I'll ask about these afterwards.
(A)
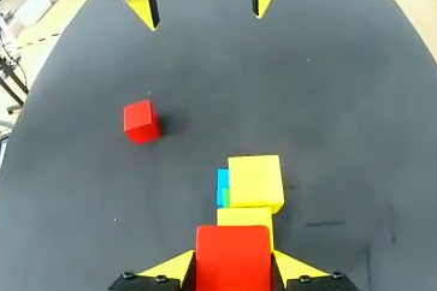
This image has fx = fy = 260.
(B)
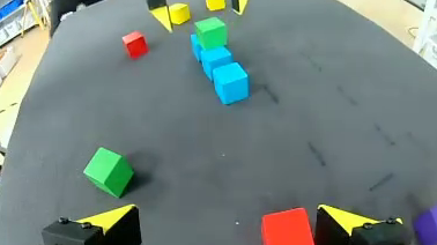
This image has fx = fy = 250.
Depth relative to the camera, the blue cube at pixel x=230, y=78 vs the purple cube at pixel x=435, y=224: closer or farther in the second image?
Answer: Farther
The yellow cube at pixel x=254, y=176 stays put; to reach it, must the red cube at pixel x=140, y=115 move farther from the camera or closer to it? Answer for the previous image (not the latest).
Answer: Closer
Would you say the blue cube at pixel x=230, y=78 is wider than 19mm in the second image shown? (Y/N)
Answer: Y
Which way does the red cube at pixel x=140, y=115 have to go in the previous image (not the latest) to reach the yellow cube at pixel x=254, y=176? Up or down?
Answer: Down
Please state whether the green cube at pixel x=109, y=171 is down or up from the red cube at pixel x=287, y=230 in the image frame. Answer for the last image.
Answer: Up
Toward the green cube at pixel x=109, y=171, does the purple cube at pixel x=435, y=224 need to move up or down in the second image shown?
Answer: Up
